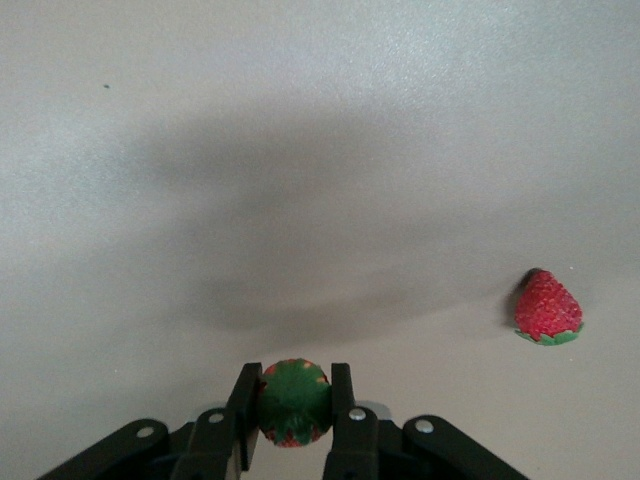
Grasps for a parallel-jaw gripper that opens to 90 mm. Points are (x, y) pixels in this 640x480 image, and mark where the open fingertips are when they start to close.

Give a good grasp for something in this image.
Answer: [[492, 336], [579, 272]]

